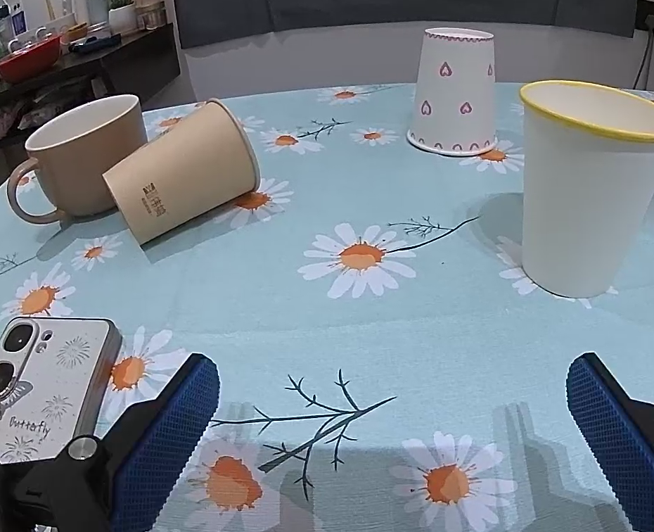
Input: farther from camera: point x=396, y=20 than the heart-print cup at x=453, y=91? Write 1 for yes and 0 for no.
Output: 1
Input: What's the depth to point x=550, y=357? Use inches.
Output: 6.3
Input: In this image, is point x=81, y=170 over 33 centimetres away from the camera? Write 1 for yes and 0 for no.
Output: 0
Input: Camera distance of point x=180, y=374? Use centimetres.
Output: 10.0
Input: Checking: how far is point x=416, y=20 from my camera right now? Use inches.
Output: 33.3
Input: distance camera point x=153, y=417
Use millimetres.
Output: 84
